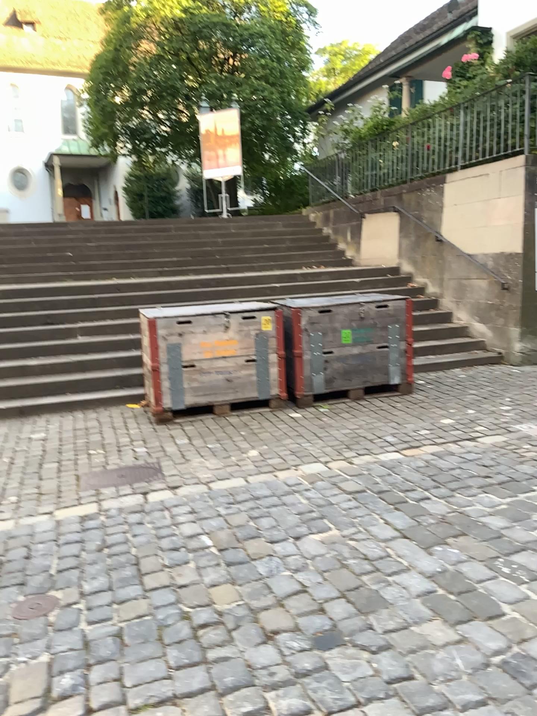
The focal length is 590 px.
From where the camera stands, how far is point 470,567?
2.51 m

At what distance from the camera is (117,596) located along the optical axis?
2.46 metres

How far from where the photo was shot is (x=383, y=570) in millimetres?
2549

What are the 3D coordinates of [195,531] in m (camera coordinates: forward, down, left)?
(3.01, 0.92, 0.36)

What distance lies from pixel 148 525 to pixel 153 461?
1.01 meters

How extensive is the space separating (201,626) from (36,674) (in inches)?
22.6

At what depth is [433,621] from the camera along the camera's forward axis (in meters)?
2.16

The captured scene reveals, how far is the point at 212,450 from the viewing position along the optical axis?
4.28 meters

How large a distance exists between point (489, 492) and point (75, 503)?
2358 millimetres

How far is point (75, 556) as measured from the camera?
2828mm

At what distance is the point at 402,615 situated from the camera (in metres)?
2.21

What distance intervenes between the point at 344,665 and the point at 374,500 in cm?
138

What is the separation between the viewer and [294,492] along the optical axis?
347 centimetres

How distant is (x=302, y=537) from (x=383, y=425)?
2012 millimetres

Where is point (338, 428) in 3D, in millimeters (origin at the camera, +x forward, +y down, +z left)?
(4742, 620, -567)

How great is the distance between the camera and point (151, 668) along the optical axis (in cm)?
201

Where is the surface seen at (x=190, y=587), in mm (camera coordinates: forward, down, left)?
(2494, 995, 323)
